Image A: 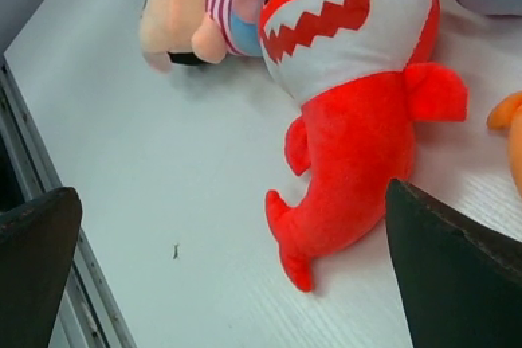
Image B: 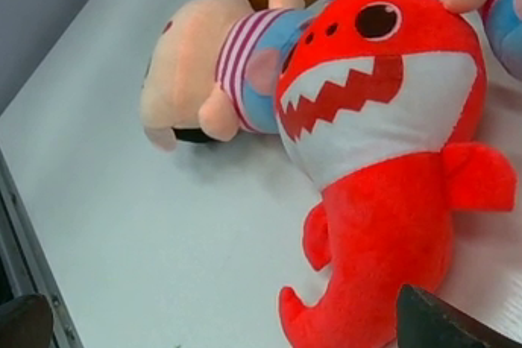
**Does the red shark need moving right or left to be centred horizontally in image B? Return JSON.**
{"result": "left"}

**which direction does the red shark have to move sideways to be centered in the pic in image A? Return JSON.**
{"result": "left"}

